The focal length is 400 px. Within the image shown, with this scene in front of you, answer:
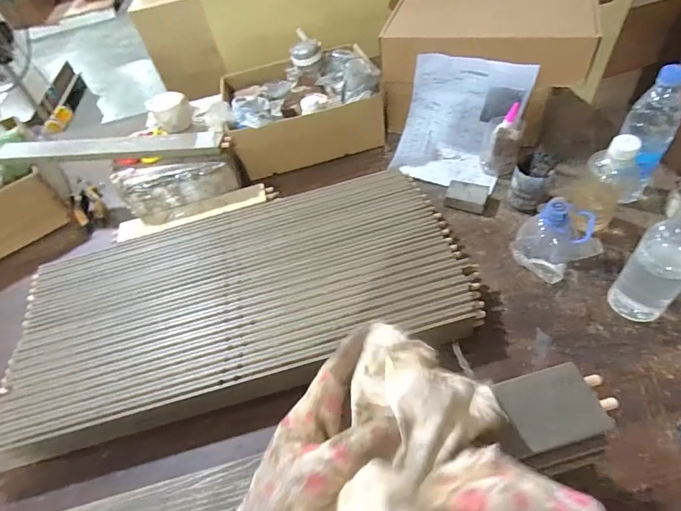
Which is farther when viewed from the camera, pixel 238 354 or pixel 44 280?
pixel 44 280

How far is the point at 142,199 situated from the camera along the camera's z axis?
0.74 meters

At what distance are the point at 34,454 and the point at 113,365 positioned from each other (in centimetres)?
15.5

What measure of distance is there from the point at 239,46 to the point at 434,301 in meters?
0.96

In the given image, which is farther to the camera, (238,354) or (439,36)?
(439,36)

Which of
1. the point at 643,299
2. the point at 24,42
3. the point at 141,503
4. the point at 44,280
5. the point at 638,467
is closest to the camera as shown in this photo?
the point at 141,503

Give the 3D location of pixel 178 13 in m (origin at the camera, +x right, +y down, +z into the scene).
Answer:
(-0.464, -0.693, 1.155)

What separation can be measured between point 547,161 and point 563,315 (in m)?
0.23

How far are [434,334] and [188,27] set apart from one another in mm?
1168

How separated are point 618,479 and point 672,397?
127mm

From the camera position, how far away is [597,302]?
56.0 cm

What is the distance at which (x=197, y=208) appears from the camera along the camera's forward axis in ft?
2.56

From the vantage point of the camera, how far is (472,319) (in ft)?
1.73

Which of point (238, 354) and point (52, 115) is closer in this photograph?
point (238, 354)

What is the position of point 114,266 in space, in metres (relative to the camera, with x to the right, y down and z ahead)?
(-0.367, 0.018, 0.654)

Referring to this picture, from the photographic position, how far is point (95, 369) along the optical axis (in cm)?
52.9

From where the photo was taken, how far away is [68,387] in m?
0.51

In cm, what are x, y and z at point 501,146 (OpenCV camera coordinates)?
(28.4, -19.2, 70.9)

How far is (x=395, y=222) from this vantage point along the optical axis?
2.082 ft

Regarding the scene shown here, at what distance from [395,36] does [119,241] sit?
616mm

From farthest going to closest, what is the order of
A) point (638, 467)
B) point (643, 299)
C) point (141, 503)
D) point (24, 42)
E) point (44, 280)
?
1. point (24, 42)
2. point (44, 280)
3. point (643, 299)
4. point (638, 467)
5. point (141, 503)

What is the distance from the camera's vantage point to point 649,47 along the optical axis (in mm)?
1614

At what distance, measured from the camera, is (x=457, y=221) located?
69.7cm
